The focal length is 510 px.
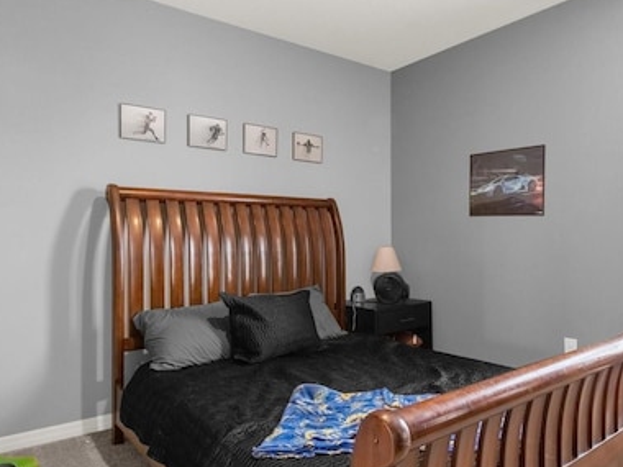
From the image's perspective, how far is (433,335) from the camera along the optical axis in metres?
4.20

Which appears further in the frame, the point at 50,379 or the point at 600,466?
the point at 50,379

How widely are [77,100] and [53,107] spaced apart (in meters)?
0.14

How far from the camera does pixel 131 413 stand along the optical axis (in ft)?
8.84

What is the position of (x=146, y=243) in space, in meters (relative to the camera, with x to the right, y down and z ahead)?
(-0.99, 0.06, 3.23)

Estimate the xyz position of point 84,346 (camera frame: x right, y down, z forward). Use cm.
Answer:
(-136, 69, 325)

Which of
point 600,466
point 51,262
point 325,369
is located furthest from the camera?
point 51,262

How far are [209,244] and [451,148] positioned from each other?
2049 millimetres

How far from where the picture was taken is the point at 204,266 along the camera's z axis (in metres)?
3.42

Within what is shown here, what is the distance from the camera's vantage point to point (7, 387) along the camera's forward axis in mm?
3028

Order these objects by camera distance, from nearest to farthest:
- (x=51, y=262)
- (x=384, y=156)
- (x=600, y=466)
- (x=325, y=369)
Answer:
(x=600, y=466) → (x=325, y=369) → (x=51, y=262) → (x=384, y=156)

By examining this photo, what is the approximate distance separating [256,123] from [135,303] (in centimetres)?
157

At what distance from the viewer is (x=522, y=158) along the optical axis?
345 centimetres

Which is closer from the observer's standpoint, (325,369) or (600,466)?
(600,466)

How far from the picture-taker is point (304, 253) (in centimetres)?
382

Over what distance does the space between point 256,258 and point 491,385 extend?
2.46 m

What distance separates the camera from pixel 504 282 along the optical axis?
3.58 m

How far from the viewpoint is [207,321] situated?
9.94ft

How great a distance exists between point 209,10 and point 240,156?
1002 millimetres

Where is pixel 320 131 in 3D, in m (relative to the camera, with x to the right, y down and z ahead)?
(0.09, -0.84, 4.20)

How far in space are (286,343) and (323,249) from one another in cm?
115

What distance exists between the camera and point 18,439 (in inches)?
120

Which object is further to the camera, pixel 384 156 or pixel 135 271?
pixel 384 156
